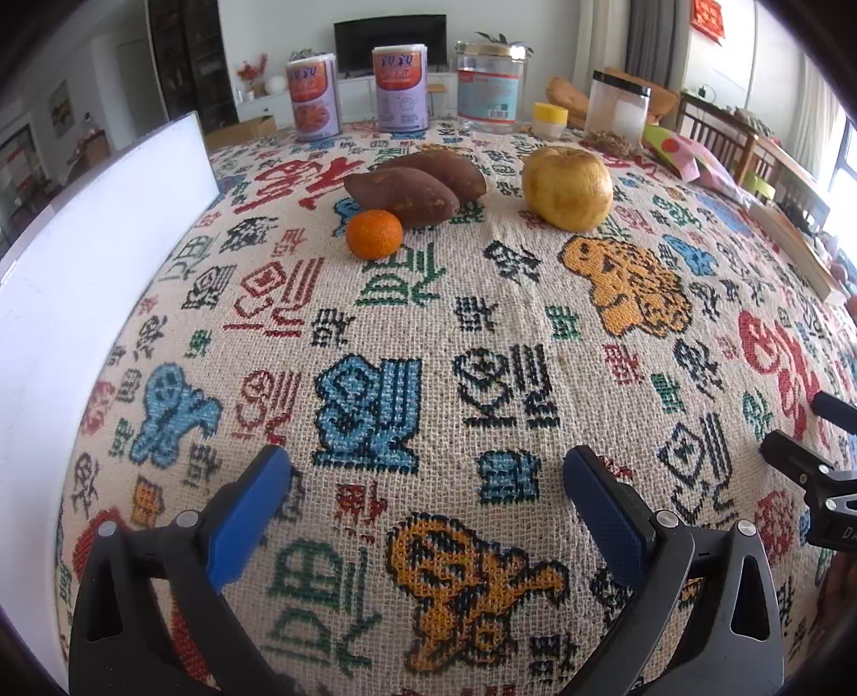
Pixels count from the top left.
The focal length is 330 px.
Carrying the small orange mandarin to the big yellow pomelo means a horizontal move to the right in the frame.
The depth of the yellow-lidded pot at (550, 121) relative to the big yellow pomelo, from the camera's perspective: farther.
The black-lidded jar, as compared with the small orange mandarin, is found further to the right in the image.
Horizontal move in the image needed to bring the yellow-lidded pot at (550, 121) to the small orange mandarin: left.
